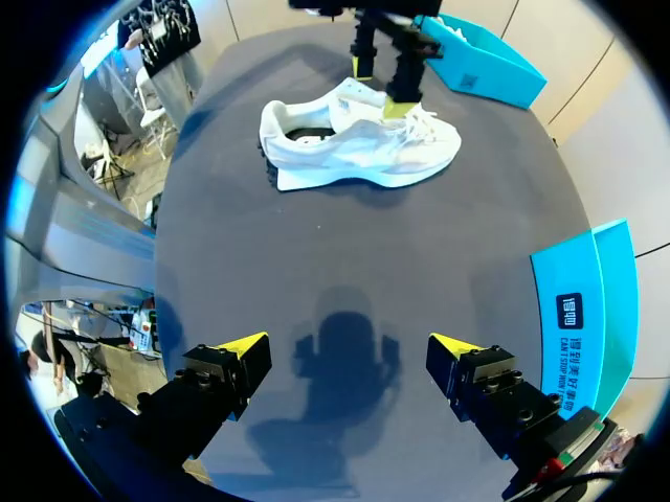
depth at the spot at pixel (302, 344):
256 millimetres
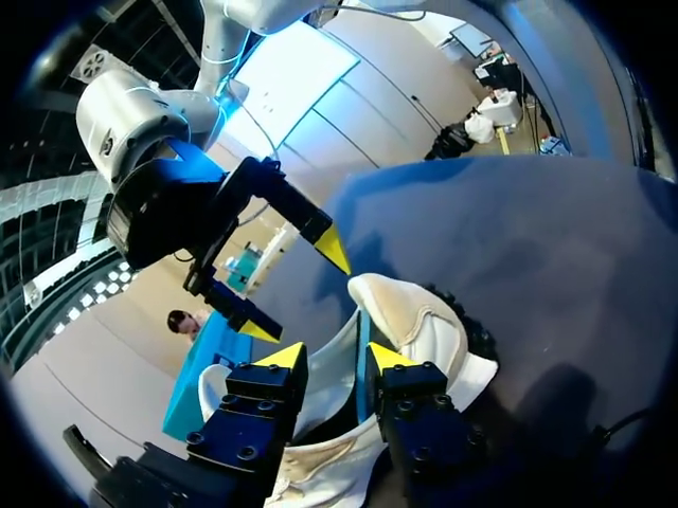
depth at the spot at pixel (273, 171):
143 millimetres
